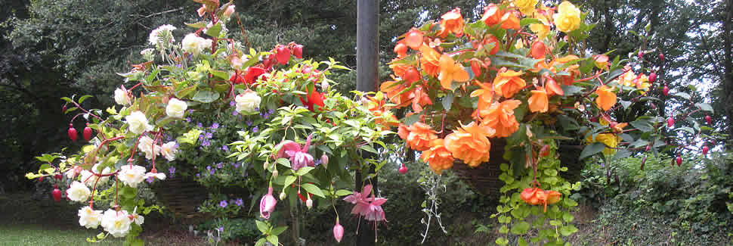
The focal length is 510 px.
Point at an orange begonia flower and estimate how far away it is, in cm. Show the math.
Position in the image: (470, 143)
Edge pixels: (444, 144), (490, 143)
Span in the image = sqrt((490 - 444)^2 + (144 - 143)^2) = 46 px
Actual span: about 10.6 cm
Distance from the camera = focal length * actual span / span in the image = 510 * 10.6 / 46 = 117.5 cm
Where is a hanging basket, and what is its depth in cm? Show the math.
Position in the image: (493, 170)
Edge pixels: (457, 175), (579, 161)
Span in the image = sqrt((579 - 457)^2 + (175 - 161)^2) = 123 px
Actual span: about 35.7 cm
Distance from the camera = focal length * actual span / span in the image = 510 * 35.7 / 123 = 148.0 cm
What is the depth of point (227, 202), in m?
1.746
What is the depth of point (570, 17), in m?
1.266
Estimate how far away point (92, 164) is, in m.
1.576
